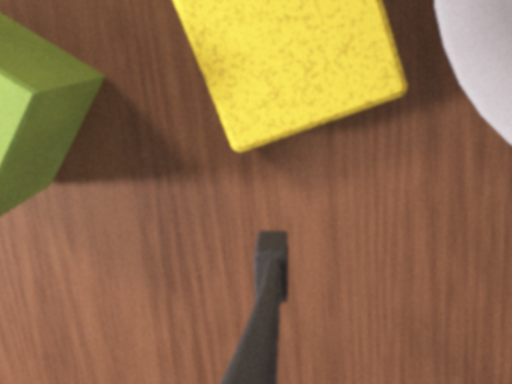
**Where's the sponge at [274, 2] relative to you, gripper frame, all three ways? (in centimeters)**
left 3.8 cm, up 6.9 cm and forward 3.3 cm

